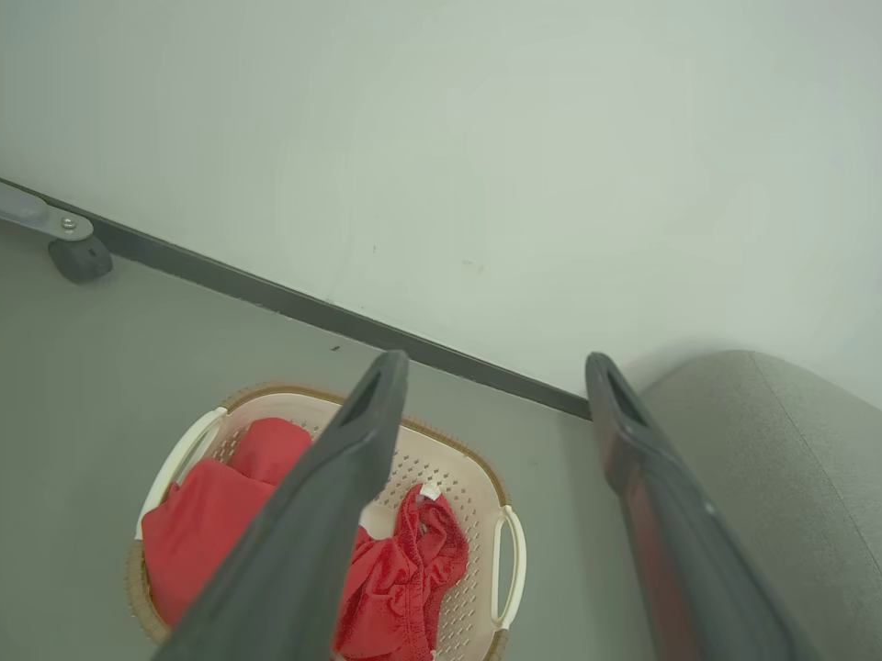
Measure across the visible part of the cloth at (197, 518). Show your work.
True size ≈ 15.3 cm
Edge pixels: (150, 583), (273, 418)
Apparent size = √((273 − 150)² + (583 − 418)²) = 206 px
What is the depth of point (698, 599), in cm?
6.4
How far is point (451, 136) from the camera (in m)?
0.502
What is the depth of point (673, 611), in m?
0.068
